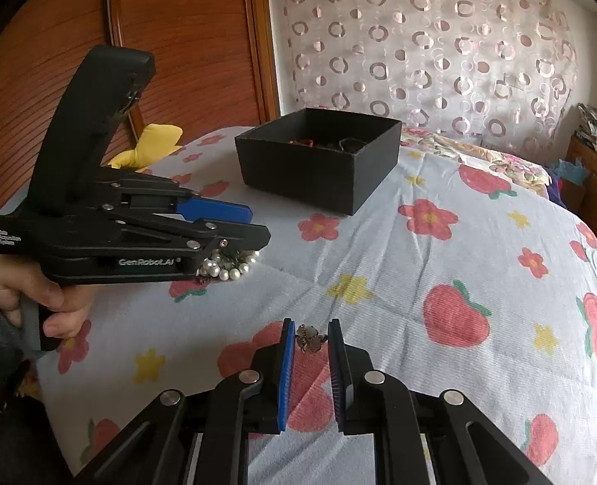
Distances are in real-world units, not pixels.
As the crow flies, the spot at pixel column 320, row 386 to the spot at pixel column 248, row 196 is 19.3 cm.
The real-world distance between the spot at pixel column 284, row 259 and the spot at pixel column 294, row 270 is approximately 1.4 cm.
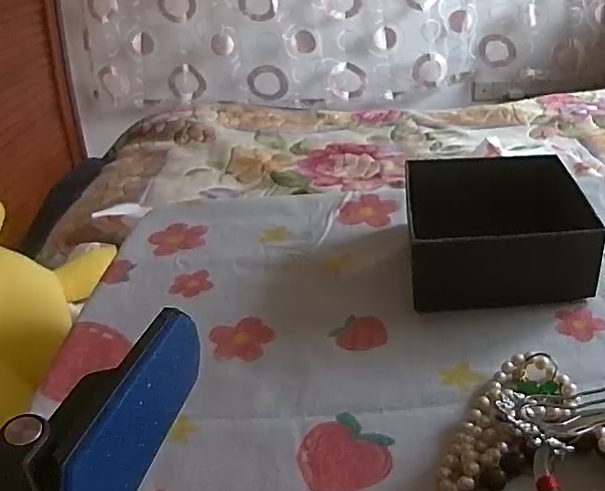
As the crow flies, the spot at pixel column 178, row 147 to the spot at pixel column 232, row 281 is 93.9 cm.
The real-world distance between the spot at pixel column 363, row 202 and the spot at pixel column 577, row 32 is approximately 196.4 cm.
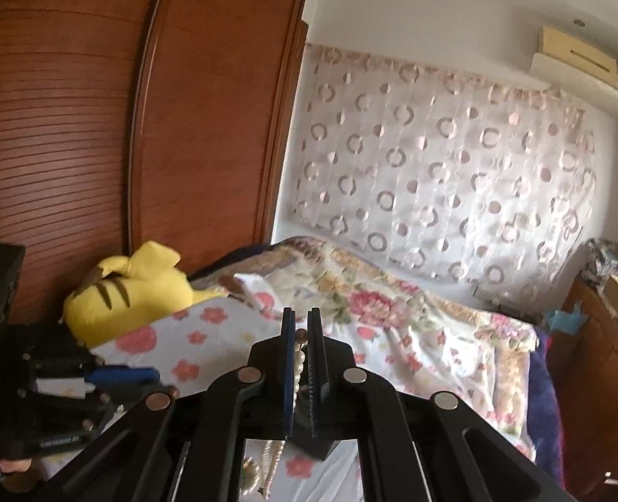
As the crow flies, the spot at pixel column 149, row 21 to the spot at pixel column 261, row 52 is 53.2 cm.
The real-world distance between the spot at pixel column 300, row 144 and the spot at pixel column 111, row 371 is approximately 228.1 cm.
